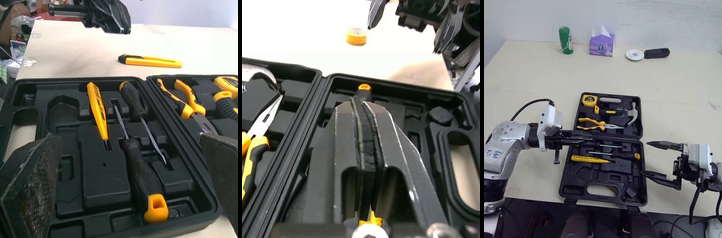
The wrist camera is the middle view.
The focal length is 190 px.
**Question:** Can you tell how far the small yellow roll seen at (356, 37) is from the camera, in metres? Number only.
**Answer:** 0.432

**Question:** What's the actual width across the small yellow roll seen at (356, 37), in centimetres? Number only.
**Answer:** 4.7

